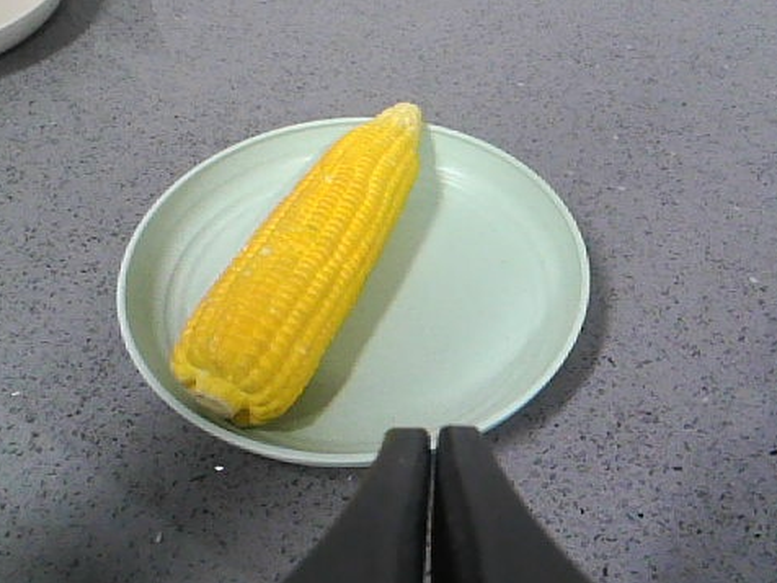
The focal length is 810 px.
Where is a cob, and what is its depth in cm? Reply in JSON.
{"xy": [252, 343], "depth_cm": 28.1}
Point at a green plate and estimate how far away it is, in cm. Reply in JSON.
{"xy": [462, 325], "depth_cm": 32.1}
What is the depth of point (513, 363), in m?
0.299
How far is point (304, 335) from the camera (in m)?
0.293
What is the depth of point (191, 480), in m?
0.281
